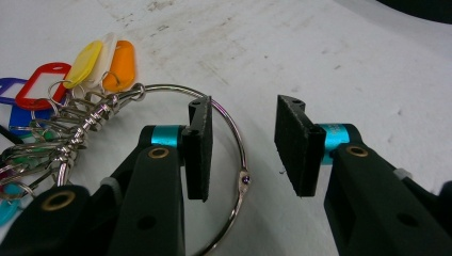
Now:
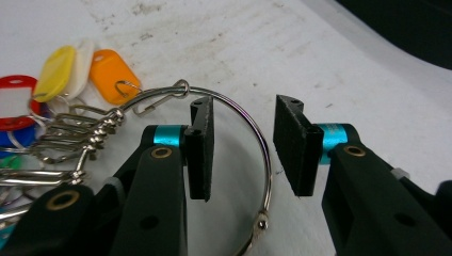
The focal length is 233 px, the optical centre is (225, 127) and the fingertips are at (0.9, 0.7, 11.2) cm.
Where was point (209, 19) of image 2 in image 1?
[218, 7]
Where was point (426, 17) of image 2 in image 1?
out of view
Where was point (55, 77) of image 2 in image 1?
[81, 68]
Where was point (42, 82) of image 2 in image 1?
[71, 71]
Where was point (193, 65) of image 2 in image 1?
[208, 46]
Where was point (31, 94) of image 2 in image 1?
[62, 81]
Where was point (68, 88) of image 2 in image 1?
[93, 75]
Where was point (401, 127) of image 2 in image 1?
[408, 79]
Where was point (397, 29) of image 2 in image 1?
out of view
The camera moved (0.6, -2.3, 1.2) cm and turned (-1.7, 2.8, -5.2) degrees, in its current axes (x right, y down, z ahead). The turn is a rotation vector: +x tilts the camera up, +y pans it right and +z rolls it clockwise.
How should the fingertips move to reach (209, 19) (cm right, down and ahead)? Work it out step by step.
Same point in image 1: (218, 7)
Lens distortion: small
Without the rotation = (218, 7) rotated by (1.7, -2.8, 5.2) degrees = (218, -3)
Parallax in y = -3 - 19 = -22 px
Pixels from centre = -3 - 127 = -130 px
Depth = (focal length · move down - pixels from centre · move ahead) / parallax = (233 · (-2.3) - (-130) · 1.2) / (-22) = (-535.9 - (-156)) / (-22) = -379.9 / (-22) = 17.3 cm
Right of the camera = (x - centre x) · depth / focal length = (209 - 225) · 17.3 / 233 = -1.2 cm
Down from the camera = (y - centre y) · depth / focal length = (19 - 127) · 17.3 / 233 = -8.0 cm
From the fingertips = (right, down, depth) - fingertips = (-1.2, -8.0, 17.3) - (0.9, 0.7, 11.2) = (-2.1, -8.7, 6.1) cm
Between the fingers? no
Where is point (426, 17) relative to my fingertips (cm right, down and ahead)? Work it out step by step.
Same point in image 1: out of view, so can't triangulate
Depth by eye ≈ 13.6 cm
Right of the camera ≈ 11.9 cm
Down from the camera ≈ -6.5 cm
From the fingertips = (right, down, depth) - fingertips = (11.9, -6.5, 13.6) - (0.9, 0.7, 11.2) = (11.0, -7.2, 2.4) cm
Between the fingers? no
